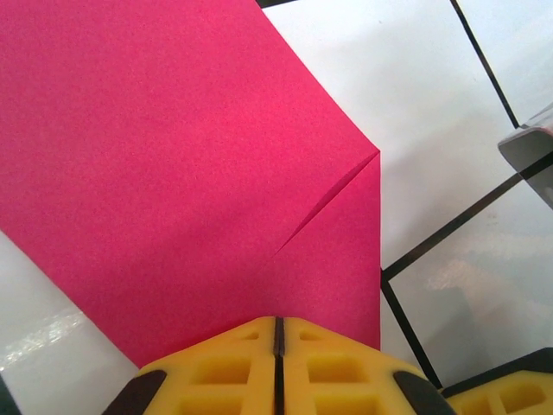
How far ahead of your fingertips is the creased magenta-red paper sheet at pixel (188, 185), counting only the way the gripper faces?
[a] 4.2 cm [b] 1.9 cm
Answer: [b] 1.9 cm
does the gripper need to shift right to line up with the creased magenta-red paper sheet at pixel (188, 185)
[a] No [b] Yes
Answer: [a] No
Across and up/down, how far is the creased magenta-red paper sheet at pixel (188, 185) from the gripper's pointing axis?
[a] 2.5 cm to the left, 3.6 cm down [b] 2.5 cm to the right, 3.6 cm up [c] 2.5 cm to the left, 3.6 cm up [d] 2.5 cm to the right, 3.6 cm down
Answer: [c] 2.5 cm to the left, 3.6 cm up
